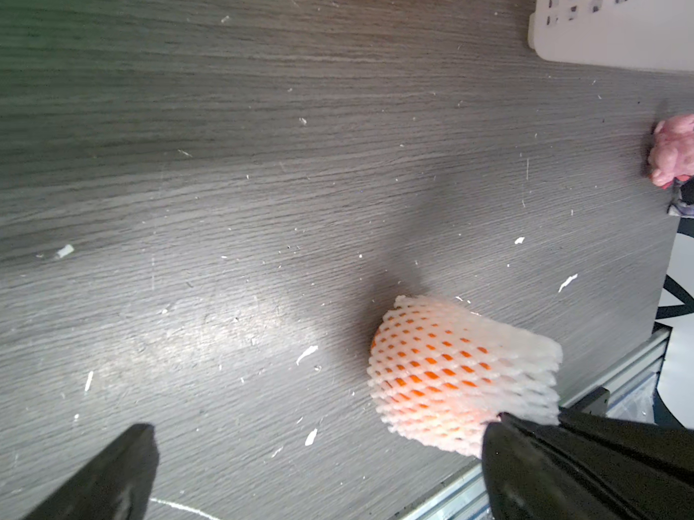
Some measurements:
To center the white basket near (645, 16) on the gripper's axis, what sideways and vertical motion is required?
Right 17.0 centimetres and up 11.2 centimetres.
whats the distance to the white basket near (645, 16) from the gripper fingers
About 24.7 centimetres.
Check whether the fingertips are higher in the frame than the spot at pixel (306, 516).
Yes.
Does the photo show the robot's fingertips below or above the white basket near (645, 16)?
Below.
